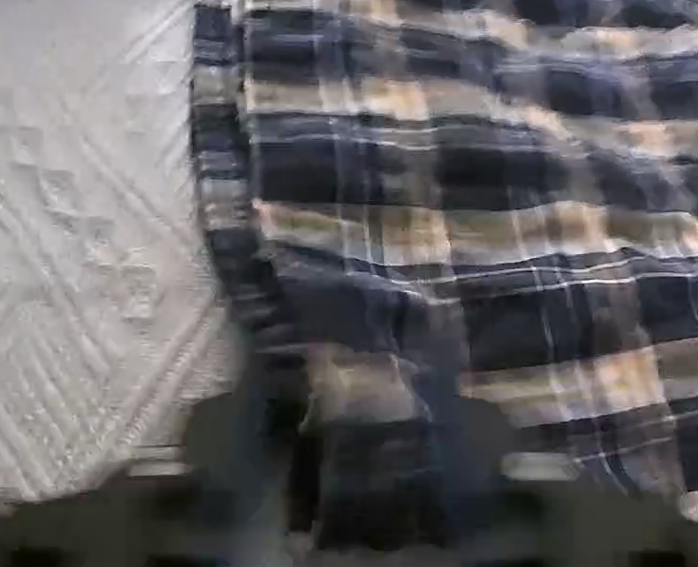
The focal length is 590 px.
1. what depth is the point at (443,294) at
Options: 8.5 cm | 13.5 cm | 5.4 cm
13.5 cm
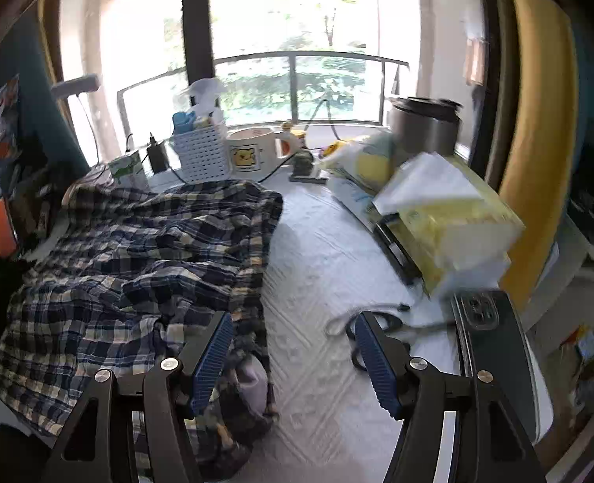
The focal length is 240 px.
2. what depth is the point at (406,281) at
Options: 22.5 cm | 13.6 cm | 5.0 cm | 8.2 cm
22.5 cm
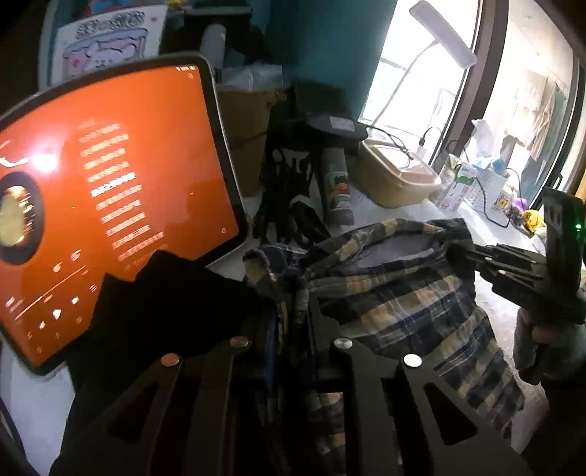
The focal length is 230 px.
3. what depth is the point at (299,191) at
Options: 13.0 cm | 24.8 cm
24.8 cm
